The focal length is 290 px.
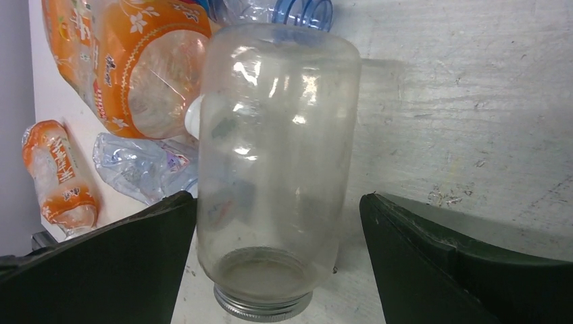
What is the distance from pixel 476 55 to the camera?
4.79 inches

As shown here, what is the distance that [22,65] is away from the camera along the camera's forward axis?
0.53 meters

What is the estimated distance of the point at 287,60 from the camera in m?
0.11

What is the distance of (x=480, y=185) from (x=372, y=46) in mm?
83

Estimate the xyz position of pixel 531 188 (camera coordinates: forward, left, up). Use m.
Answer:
(0.114, -0.098, -0.011)

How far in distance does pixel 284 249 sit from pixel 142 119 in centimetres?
12.6

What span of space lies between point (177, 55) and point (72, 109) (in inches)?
13.19

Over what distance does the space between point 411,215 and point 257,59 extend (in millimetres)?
83

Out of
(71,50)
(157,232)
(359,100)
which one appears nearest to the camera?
(157,232)

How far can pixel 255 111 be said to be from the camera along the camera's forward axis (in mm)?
118

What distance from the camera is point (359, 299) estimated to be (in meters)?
0.16

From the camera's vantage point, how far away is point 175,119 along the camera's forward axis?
7.67 inches

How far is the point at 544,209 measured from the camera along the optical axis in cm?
11.2

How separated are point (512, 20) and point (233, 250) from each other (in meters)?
0.15

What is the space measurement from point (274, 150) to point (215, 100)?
0.106 feet

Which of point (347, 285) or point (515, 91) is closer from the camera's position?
point (515, 91)

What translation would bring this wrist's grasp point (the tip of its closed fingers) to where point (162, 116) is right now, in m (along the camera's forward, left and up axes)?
(0.041, 0.076, 0.048)

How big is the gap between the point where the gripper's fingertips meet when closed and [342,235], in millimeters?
47

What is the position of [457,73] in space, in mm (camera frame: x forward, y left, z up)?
(126, -75, 38)

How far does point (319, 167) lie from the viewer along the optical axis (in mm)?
128

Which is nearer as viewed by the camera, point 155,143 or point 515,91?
point 515,91

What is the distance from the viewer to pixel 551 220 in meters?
0.11

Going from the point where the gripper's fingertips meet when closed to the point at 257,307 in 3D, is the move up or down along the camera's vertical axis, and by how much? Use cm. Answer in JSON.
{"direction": "down", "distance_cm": 4.6}

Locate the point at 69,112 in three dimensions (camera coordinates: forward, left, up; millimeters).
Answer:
(422, 312, 72)

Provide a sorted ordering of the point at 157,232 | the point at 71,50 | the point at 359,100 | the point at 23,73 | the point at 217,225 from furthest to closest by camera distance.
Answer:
the point at 23,73 → the point at 71,50 → the point at 359,100 → the point at 217,225 → the point at 157,232

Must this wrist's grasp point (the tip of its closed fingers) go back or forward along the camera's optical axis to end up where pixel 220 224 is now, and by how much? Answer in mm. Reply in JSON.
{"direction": "back", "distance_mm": 21}

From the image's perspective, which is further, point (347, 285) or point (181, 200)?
point (347, 285)
